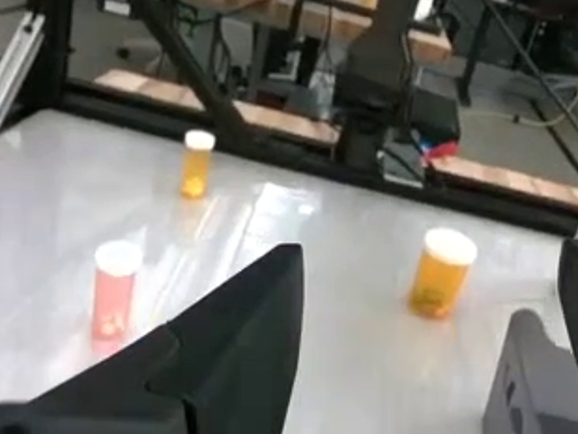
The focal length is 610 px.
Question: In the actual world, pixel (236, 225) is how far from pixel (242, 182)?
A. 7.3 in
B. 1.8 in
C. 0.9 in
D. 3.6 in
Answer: D

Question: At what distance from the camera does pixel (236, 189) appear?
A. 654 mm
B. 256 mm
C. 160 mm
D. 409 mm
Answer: A

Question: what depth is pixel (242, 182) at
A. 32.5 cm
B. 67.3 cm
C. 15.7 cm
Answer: B

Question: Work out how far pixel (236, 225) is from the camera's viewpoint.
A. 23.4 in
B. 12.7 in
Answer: A

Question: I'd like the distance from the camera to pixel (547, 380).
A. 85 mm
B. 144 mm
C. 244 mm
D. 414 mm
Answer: D

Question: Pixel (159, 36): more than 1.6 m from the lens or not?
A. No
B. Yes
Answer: A

